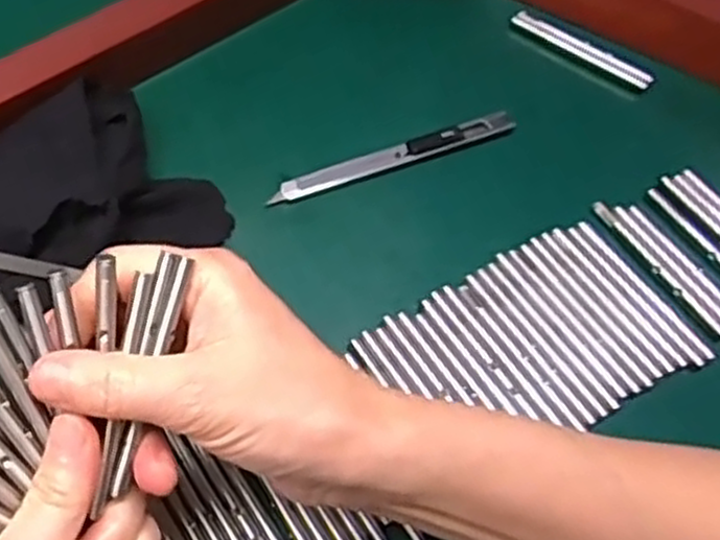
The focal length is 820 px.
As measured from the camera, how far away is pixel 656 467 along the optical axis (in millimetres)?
292

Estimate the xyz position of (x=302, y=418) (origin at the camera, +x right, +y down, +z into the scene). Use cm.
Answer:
(-1.8, 4.3, 24.1)

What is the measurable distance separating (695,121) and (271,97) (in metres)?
0.223

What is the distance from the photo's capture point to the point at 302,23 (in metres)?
0.468

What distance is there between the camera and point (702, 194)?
0.432m

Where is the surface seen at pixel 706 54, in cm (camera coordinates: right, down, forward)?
(17.3, -11.3, 46.7)

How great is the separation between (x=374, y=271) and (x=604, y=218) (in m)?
0.114

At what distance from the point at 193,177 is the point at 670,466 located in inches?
9.14

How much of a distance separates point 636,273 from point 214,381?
0.241m

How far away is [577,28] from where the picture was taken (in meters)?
0.478

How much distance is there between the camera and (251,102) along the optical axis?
43.9 cm

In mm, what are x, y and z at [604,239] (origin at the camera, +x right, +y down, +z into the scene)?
(109, -15, 414)

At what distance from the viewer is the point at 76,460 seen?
0.772ft

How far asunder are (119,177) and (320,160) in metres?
0.110

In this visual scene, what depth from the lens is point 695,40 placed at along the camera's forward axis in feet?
1.522

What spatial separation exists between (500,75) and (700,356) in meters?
0.181

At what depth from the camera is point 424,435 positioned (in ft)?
0.849

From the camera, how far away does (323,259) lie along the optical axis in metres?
0.388
